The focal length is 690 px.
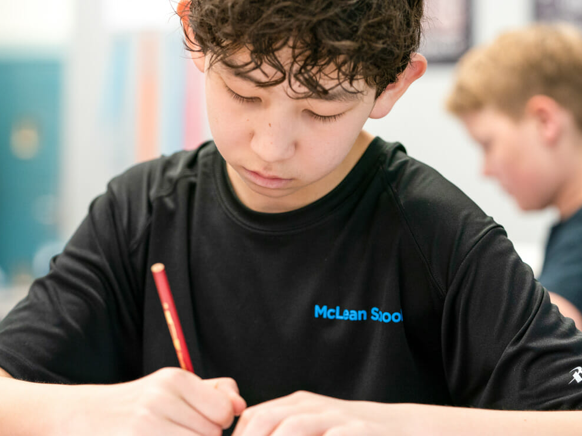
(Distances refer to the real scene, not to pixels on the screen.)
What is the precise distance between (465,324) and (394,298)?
8 cm

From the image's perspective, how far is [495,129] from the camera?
4.20ft

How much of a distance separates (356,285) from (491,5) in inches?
80.8

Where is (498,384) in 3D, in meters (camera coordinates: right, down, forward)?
(0.19, 0.15, 0.63)

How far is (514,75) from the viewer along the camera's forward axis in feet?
4.06

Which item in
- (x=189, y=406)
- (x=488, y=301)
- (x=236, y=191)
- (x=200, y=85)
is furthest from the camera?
(x=200, y=85)

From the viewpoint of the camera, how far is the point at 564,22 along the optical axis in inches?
94.3

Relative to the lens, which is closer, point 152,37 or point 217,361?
point 217,361

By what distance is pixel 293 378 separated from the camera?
2.37 ft

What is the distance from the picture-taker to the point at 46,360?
69cm

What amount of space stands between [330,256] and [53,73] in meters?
2.90

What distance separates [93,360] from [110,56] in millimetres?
2607

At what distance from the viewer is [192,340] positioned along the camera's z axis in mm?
747

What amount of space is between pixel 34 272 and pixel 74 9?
4.17 feet

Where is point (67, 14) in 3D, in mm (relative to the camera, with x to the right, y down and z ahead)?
(-1022, -935, 3218)

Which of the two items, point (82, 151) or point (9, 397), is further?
point (82, 151)

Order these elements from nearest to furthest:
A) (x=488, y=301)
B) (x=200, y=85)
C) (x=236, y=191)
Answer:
1. (x=488, y=301)
2. (x=236, y=191)
3. (x=200, y=85)

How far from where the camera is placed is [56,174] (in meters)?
3.33

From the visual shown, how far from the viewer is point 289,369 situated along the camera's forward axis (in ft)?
2.37

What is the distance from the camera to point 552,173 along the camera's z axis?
1261 mm

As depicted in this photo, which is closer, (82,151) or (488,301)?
(488,301)

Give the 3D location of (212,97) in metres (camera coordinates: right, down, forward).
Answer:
(-0.07, -0.11, 0.61)

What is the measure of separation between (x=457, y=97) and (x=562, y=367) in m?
0.82
